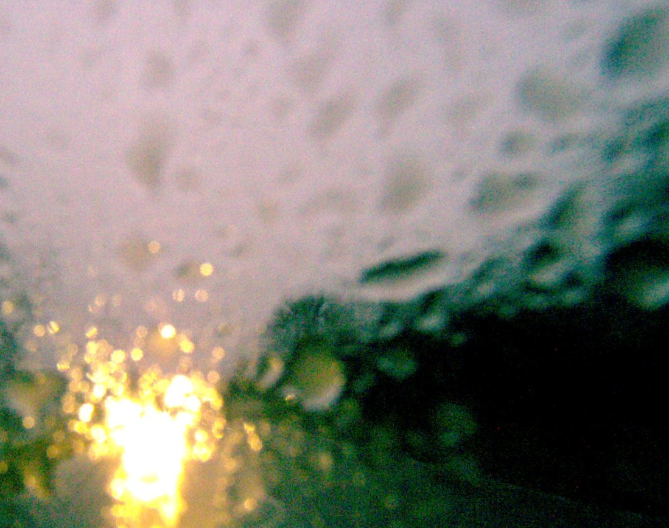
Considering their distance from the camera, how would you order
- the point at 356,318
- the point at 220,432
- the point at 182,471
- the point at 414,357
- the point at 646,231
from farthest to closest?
the point at 356,318
the point at 414,357
the point at 220,432
the point at 646,231
the point at 182,471

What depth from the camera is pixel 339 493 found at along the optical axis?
902 centimetres

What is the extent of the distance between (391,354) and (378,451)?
400 inches

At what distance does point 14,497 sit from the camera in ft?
25.8

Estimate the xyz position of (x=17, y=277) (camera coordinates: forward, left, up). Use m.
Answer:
(18.69, 11.44, -0.09)

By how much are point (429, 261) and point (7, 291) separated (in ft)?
57.3

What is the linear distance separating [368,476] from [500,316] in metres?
12.1

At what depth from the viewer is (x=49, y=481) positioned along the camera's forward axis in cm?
952

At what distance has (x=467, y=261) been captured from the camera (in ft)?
85.6

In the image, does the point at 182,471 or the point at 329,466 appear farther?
the point at 329,466

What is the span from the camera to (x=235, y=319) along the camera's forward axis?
10.1ft

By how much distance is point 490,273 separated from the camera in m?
23.8

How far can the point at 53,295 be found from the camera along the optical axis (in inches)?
793

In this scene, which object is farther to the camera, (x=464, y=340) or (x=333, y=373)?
(x=333, y=373)

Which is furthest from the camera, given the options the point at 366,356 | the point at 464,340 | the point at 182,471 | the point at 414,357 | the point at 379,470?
the point at 366,356

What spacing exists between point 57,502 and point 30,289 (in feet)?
41.3

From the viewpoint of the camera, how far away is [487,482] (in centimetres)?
1044

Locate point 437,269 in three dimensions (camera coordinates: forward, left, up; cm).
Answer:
(2571, -390, -39)

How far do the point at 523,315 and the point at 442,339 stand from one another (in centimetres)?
491

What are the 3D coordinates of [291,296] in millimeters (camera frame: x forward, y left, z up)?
(59254, 4401, -3185)

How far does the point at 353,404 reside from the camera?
29.3 meters

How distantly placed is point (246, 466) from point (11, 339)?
39.4 ft

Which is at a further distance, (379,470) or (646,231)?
(646,231)
